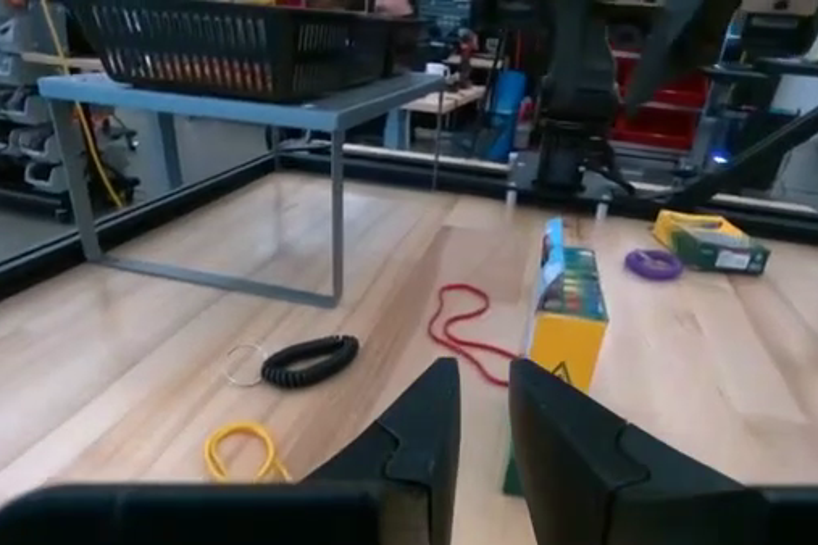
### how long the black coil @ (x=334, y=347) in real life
57 millimeters

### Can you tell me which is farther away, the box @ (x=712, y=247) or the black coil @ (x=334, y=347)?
the box

